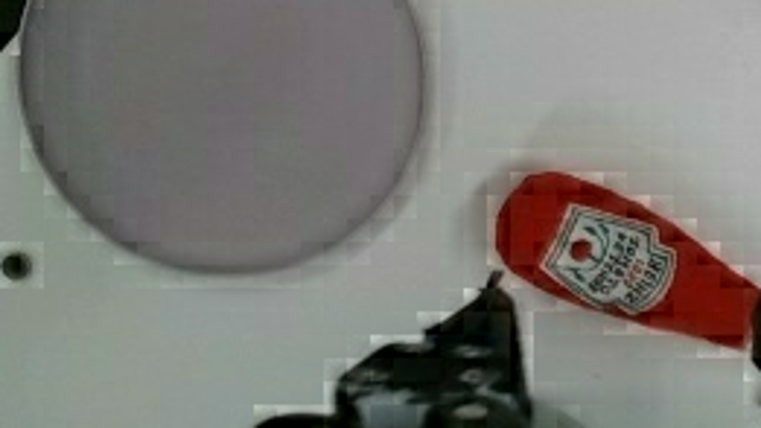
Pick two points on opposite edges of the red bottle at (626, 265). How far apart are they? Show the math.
Actual span ≈ 6.4 cm
Edge pixels: (607, 313), (649, 211)
Span in the image = √((649 - 607)² + (313 - 211)²) = 110 px
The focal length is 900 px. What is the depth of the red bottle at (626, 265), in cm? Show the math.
Distance = focal length × actual span / span in the image = 900 × 6.4 / 110 = 52.4 cm
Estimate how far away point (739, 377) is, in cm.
56.0
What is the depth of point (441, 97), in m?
0.539
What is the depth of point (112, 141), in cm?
51.4
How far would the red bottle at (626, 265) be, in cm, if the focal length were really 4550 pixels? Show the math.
Distance = focal length × actual span / span in the image = 4550 × 6.4 / 110 = 264.7 cm
